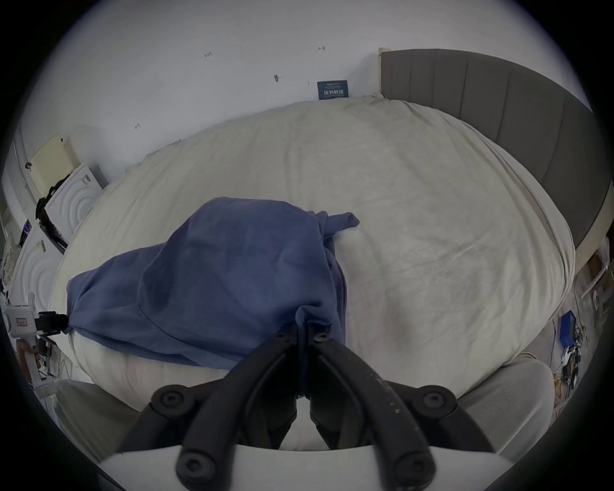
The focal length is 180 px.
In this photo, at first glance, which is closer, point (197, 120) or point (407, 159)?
point (407, 159)

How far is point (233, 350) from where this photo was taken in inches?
4.91

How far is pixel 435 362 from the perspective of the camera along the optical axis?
0.103 metres

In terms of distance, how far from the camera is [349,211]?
0.210 m

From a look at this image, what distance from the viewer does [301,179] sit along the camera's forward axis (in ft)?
0.860

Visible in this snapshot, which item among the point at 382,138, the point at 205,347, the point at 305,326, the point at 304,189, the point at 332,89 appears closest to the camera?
the point at 305,326

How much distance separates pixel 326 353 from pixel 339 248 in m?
0.119

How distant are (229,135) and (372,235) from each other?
0.590 m

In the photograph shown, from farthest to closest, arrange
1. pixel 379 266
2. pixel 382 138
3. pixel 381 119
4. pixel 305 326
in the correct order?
pixel 381 119, pixel 382 138, pixel 379 266, pixel 305 326

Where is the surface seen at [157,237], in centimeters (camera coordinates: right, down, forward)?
(-25.1, -1.5, 23.8)

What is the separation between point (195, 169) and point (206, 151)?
0.396ft

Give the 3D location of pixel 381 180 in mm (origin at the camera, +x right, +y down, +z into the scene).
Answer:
(107, -95, 238)

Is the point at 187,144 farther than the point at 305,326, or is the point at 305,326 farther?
the point at 187,144

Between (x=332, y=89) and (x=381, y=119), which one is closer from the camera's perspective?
(x=381, y=119)

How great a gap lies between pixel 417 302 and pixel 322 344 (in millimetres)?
106

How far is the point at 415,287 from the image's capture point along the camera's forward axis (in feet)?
0.475

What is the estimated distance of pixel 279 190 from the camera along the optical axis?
0.831 ft

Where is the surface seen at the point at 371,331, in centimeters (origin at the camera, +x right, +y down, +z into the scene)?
(5.2, 6.9, 13.1)

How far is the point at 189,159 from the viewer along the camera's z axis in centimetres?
43.2

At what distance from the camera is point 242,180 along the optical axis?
28.7cm

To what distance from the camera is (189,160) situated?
0.428 metres

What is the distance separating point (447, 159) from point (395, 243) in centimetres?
25.1

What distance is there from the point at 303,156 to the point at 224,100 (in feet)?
3.077
